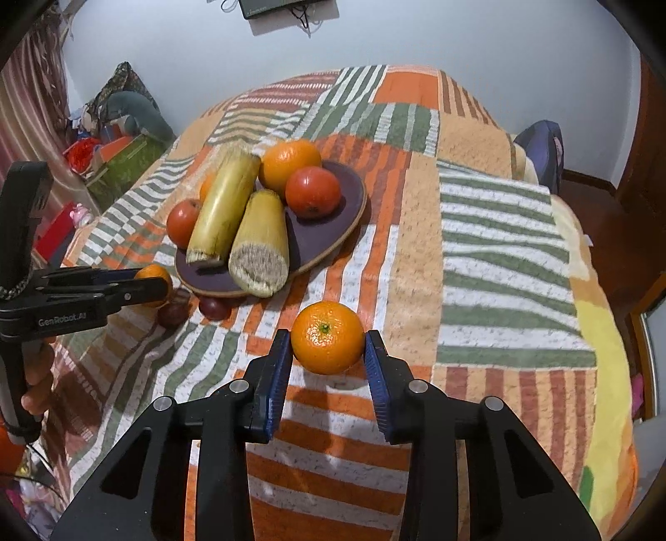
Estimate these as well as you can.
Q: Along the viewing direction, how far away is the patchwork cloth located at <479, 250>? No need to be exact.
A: About 16 centimetres from the camera.
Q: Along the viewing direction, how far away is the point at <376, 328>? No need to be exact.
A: About 15 centimetres from the camera.
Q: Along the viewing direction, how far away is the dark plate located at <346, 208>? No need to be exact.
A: About 20 centimetres from the camera.
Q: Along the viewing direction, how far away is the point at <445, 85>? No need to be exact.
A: About 37 centimetres from the camera.
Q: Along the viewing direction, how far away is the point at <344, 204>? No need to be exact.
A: About 21 centimetres from the camera.
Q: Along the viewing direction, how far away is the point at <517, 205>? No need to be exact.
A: About 18 centimetres from the camera.
